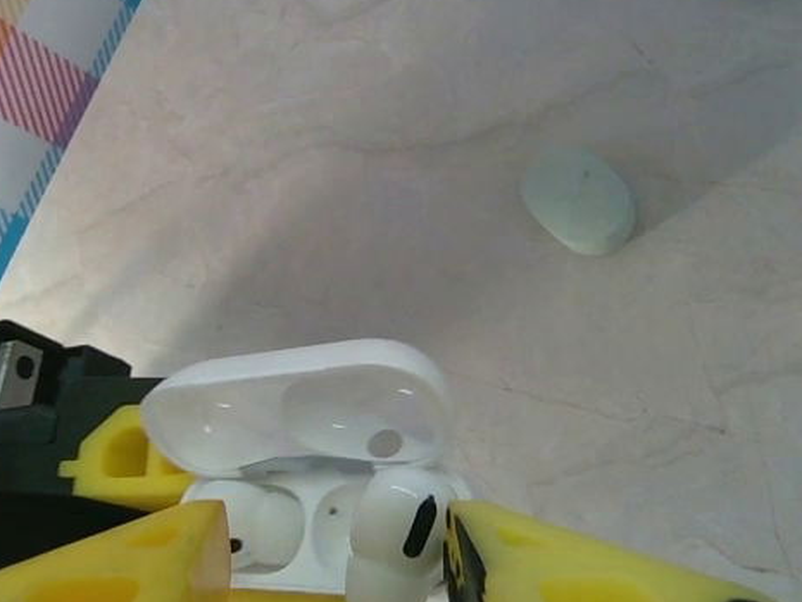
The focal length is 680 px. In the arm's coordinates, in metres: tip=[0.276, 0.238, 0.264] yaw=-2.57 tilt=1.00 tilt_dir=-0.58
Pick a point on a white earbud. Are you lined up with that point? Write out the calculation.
White earbud: at (394, 545)
Where the gripper would land if lowered straight down: (371, 538)
Error right in the picture: about 0.003 m
Error up in the picture: about -0.001 m
Picture right, in the arm's axes = (cos(yaw), sin(yaw)) = (cos(-2.57), sin(-2.57)) = (-0.841, -0.541)
Picture up, in the arm's axes = (-sin(yaw), cos(yaw)) = (0.541, -0.841)
Move = error right * picture right + error up * picture up = 0.003 * (-0.841, -0.541) + (-0.001) * (0.541, -0.841) = (-0.003, -0.001) m
Goal = tip + move = (0.276, 0.238) + (-0.003, -0.001) = (0.273, 0.237) m
Length of the move = sqrt((-0.003)^2 + (-0.001)^2) = 0.003 m
Lined up (within 0.02 m)? 0.003 < 0.02, so yes
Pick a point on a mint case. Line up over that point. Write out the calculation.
Mint case: at (578, 200)
Where the gripper would land if lowered straight down: (371, 538)
Error right in the picture: about 0.000 m
Error up in the picture: about 0.161 m
Picture right, in the arm's axes = (cos(yaw), sin(yaw)) = (cos(-2.57), sin(-2.57)) = (-0.841, -0.541)
Picture up, in the arm's axes = (-sin(yaw), cos(yaw)) = (0.541, -0.841)
Move = error right * picture right + error up * picture up = 0.000 * (-0.841, -0.541) + 0.161 * (0.541, -0.841) = (0.087, -0.135) m
Goal = tip + move = (0.276, 0.238) + (0.087, -0.135) = (0.363, 0.103) m
Length of the move = sqrt(0.087^2 + (-0.135)^2) = 0.161 m
Already lined up (within 0.02 m)? 0.161 >= 0.02, so no
